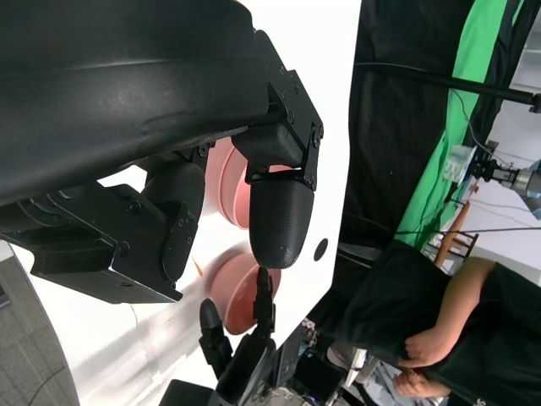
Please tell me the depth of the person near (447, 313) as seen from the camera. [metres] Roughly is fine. It's about 0.85 m away.
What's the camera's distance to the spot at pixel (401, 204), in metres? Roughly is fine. It's roughly 1.00 m from the lens.
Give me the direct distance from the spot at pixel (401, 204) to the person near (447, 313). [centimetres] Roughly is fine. Close to 32 cm.
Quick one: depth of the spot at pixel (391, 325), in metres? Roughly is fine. Roughly 0.95 m from the viewpoint.
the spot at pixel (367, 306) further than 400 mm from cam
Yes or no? yes
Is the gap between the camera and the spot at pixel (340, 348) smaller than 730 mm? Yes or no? no
